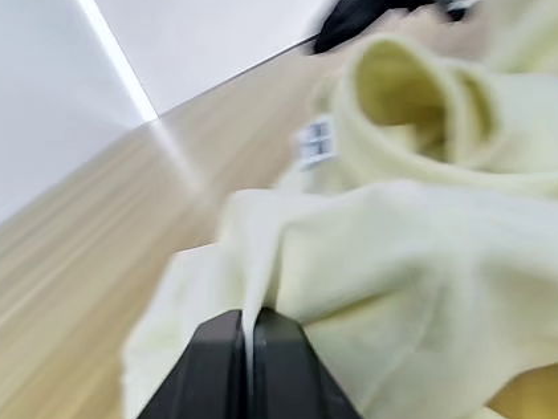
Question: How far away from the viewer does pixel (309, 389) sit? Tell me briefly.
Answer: About 63 mm from the camera.

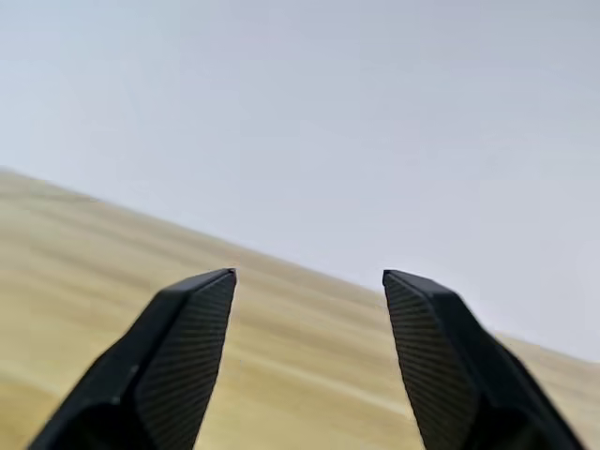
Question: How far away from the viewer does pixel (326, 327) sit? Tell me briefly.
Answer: About 389 mm from the camera.

